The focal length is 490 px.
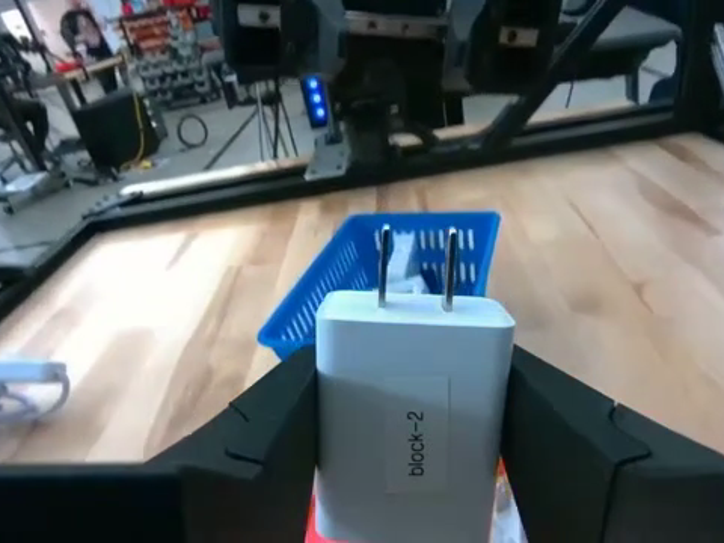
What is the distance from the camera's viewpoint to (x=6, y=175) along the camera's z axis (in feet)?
13.356

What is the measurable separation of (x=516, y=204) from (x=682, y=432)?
277mm

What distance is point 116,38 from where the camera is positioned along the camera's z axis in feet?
15.374

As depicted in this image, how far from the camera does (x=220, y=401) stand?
0.308m

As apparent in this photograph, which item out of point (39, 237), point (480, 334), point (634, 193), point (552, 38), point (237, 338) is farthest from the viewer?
point (39, 237)

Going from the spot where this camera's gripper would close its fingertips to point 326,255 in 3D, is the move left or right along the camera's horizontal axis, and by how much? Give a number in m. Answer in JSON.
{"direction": "left", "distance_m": 0.035}

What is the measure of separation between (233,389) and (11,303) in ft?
0.997

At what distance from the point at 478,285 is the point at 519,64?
0.440 feet

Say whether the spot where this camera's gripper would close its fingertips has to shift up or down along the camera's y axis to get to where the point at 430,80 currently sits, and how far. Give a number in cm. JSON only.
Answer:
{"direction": "up", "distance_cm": 13.3}

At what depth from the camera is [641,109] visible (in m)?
0.571

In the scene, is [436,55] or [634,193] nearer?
[436,55]

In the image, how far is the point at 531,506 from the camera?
3.26 inches

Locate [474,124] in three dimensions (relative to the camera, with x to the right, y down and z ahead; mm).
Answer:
(149, -195, 647)

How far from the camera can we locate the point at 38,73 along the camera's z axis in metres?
4.150

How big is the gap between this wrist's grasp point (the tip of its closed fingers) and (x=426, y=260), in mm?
250

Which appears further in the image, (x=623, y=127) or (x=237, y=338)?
(x=623, y=127)

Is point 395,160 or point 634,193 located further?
point 395,160

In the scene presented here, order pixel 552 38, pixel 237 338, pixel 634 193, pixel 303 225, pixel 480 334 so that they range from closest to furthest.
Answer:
pixel 480 334, pixel 552 38, pixel 237 338, pixel 634 193, pixel 303 225

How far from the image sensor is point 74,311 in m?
0.447

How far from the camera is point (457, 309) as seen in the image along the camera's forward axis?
3.49 inches

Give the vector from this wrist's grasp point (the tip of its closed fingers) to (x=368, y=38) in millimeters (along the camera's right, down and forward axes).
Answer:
(-7, -152, 167)

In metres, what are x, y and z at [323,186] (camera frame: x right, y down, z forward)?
(-0.045, -0.100, 0.577)

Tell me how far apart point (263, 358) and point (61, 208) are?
4.064m

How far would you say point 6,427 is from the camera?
32.3 cm

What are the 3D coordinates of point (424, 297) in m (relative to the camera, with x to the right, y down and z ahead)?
(0.012, 0.005, 0.094)

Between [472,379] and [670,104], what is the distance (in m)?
0.612

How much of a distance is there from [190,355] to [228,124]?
476.4 centimetres
